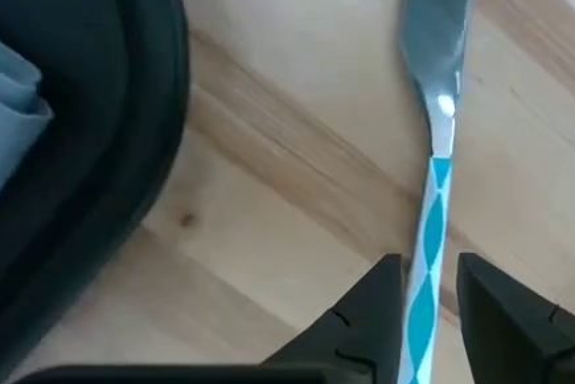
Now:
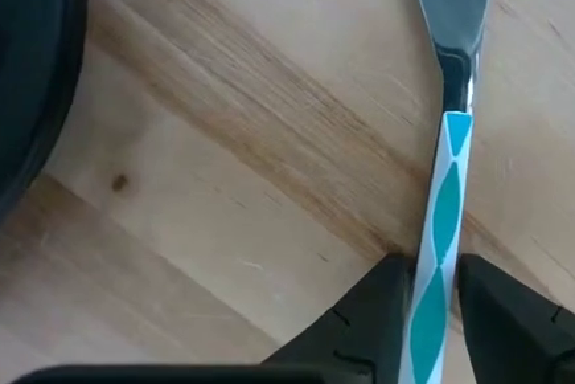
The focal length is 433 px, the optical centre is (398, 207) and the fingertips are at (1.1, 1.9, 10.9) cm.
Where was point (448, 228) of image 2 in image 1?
[435, 243]
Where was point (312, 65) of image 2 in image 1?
[337, 125]
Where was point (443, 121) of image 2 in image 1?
[430, 163]
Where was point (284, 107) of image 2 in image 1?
[316, 157]
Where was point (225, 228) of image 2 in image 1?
[269, 251]
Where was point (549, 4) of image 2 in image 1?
[509, 75]
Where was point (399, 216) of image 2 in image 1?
[401, 233]
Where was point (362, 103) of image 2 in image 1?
[372, 150]
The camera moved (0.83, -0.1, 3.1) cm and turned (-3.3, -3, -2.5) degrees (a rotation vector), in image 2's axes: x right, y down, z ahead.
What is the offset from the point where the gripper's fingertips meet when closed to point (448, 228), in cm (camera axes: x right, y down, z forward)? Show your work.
Same point in image 1: (435, 243)
Lens distortion: small, but the parallax is too slight for a reliable depth
Depth by eye: about 9.9 cm
Right of the camera = (x - centre x) * depth / focal length = (448 - 398) * 9.9 / 433 = 1.1 cm
Down from the camera = (y - centre y) * depth / focal length = (228 - 207) * 9.9 / 433 = 0.5 cm
Offset = (right, down, depth) - fingertips = (1.1, 0.5, 9.9) - (1.1, 1.9, 10.9) = (0.0, -1.4, -1.0) cm
Would closing now pinch that exact spot? maybe
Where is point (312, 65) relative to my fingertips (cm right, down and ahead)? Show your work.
Same point in image 1: (337, 125)
Lens distortion: small
Corrected for the turn = (337, 125) rotated by (3.3, 3, 2.5) degrees = (364, 97)
Parallax in x = 364 - 312 = 52 px
Pixels from centre = 364 - 398 = -34 px
Depth = (focal length * move right - pixels from centre * move ahead) / parallax = (433 * 0.83 - (-34) * 3.1) / 52 = (359.39 - (-105.4)) / 52 = 464.79 / 52 = 8.9 cm
Right of the camera = (x - centre x) * depth / focal length = (312 - 398) * 8.9 / 433 = -1.8 cm
Down from the camera = (y - centre y) * depth / focal length = (65 - 207) * 8.9 / 433 = -2.9 cm
Offset = (right, down, depth) - fingertips = (-1.8, -2.9, 8.9) - (1.1, 1.9, 10.9) = (-2.9, -4.8, -2.0) cm
Would closing now pinch that exact spot? no
